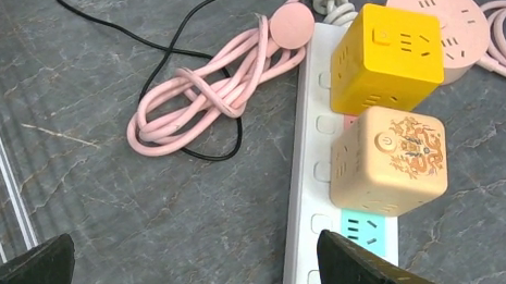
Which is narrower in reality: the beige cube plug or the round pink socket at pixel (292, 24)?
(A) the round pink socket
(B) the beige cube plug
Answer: (A) the round pink socket
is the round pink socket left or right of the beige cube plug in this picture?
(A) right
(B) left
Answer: (B) left
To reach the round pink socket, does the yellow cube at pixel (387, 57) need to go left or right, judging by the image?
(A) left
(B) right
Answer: (A) left
